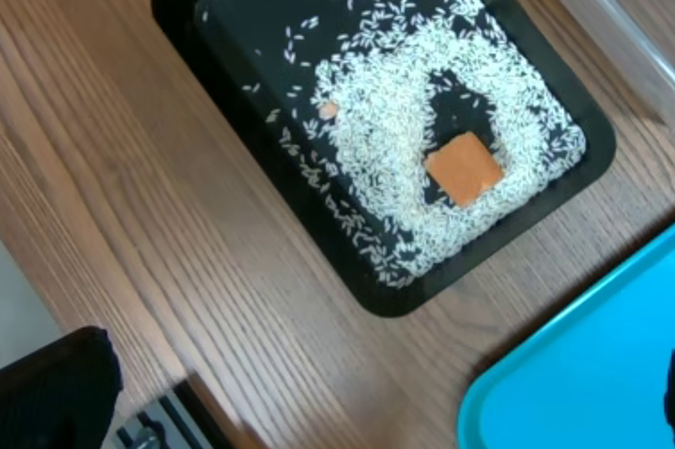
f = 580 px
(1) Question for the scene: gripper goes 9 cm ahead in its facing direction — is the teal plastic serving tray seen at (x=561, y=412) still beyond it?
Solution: Yes.
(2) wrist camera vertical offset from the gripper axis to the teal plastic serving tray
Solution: 24.7 cm down.
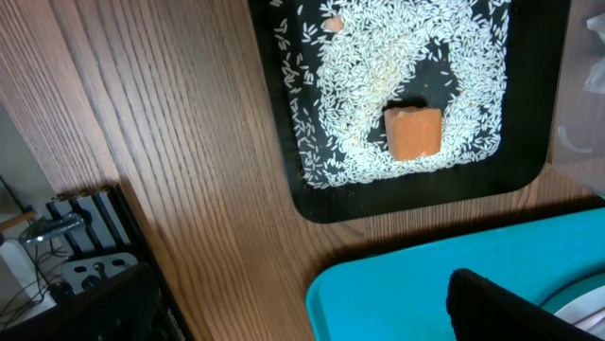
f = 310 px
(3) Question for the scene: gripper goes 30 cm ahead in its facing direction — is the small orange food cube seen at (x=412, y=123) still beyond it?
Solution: No.
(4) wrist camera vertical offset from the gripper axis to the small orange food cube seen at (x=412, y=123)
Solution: 0.6 cm up.
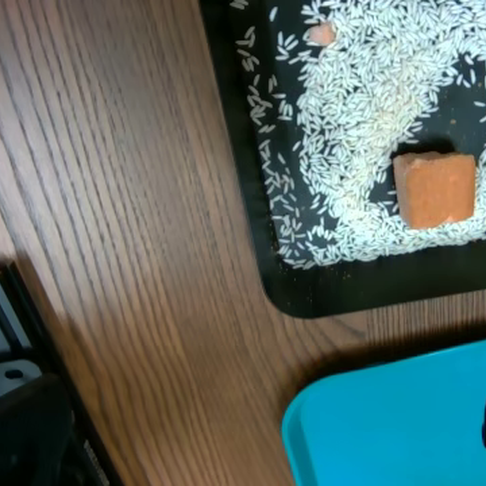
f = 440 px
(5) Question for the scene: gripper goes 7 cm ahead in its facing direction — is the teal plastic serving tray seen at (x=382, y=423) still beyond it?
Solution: Yes.
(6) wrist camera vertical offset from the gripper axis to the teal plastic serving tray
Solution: 18.8 cm down.
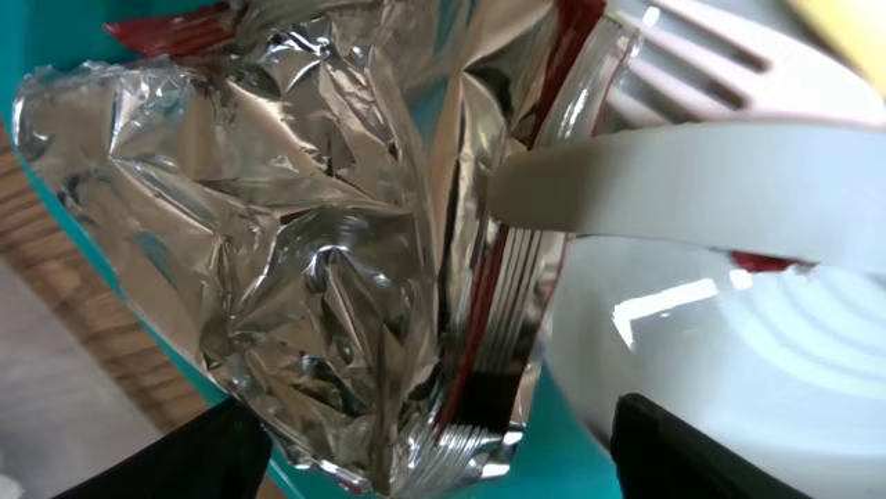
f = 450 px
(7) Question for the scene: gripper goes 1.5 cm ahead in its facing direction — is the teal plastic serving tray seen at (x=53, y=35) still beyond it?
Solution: Yes.
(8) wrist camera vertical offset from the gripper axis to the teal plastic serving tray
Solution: 7.2 cm up.
